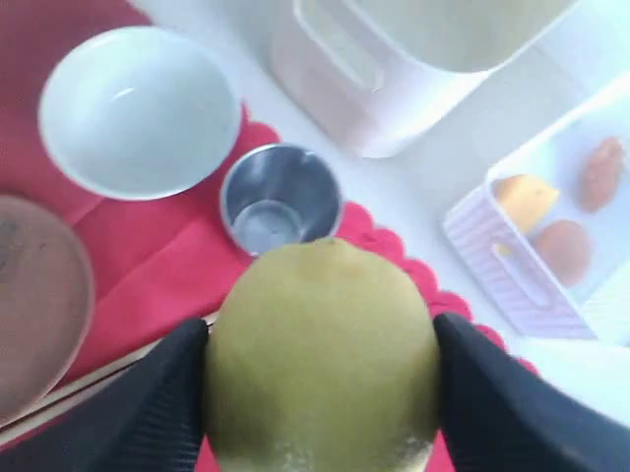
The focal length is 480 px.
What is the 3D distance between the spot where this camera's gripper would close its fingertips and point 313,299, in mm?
29

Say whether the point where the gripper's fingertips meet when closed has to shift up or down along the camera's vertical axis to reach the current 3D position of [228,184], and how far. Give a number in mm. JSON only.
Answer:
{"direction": "up", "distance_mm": 54}

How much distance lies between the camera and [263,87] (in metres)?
0.42

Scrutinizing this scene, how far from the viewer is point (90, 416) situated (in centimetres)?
7.6

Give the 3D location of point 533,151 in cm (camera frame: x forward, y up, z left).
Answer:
(45.0, 6.0, -20.3)

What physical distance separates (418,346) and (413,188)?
1.082ft

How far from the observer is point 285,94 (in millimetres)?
420

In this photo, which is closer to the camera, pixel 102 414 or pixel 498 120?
pixel 102 414

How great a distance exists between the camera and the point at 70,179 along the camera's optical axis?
359mm

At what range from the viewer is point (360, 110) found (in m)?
0.35

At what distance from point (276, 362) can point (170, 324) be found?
272mm

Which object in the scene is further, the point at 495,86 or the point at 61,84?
the point at 495,86

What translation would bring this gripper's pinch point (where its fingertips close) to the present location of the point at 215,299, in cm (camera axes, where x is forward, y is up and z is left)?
(23.4, -2.7, 7.3)

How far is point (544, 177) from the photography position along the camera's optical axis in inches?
17.50

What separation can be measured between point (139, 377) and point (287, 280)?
0.03 metres

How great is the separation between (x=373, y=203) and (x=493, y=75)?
18.7cm

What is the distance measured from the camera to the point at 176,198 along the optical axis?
37.0 centimetres

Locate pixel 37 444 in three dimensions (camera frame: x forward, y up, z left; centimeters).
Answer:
(6.8, -3.2, 3.8)

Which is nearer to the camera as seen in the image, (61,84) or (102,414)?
(102,414)

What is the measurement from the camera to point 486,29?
0.48m

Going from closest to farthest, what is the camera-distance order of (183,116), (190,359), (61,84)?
1. (190,359)
2. (61,84)
3. (183,116)

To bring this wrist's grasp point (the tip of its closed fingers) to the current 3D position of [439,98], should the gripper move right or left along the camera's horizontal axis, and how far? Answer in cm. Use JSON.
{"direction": "right", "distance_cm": 7.9}

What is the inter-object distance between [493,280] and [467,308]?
0.103 feet

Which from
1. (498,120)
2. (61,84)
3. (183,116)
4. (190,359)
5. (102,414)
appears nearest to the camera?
(102,414)

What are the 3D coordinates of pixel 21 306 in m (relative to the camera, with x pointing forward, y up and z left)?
(0.323, -0.059, 0.192)

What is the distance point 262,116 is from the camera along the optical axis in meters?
0.41

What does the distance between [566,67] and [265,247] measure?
35.4 cm
